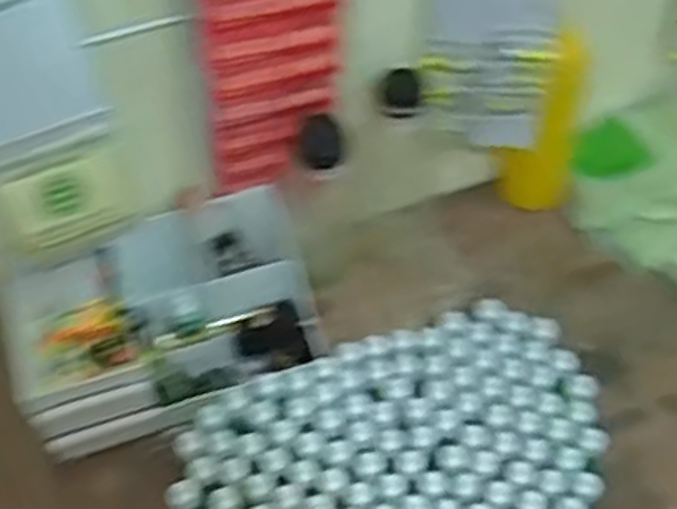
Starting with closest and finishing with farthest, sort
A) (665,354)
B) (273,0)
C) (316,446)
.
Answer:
(273,0), (316,446), (665,354)

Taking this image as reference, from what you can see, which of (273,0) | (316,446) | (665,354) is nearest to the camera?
(273,0)

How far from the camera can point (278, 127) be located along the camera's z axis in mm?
711

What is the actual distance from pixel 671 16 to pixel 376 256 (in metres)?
0.339

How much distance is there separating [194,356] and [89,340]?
9.6 cm

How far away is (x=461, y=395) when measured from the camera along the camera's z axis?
2.413 ft

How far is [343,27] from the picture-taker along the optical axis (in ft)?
2.184

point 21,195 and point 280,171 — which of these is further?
point 280,171

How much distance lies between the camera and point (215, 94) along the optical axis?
0.682 m

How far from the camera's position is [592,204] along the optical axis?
0.897 m

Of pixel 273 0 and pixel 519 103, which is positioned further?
pixel 519 103

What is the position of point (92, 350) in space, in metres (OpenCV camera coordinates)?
(-0.186, 0.072, 0.714)

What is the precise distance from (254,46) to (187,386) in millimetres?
293

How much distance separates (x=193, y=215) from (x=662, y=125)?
43.2 cm

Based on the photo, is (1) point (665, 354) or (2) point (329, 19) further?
(1) point (665, 354)

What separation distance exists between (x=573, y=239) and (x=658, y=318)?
101mm

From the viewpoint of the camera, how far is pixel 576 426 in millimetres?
714

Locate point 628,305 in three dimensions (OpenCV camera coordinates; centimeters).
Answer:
(25.7, 4.5, 83.0)

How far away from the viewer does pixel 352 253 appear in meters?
0.851

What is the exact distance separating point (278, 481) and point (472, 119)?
340 mm

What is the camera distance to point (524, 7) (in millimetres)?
698

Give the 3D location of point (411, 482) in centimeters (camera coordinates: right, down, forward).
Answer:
(5.3, 16.8, 69.3)

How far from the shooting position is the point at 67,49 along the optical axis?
0.604 metres
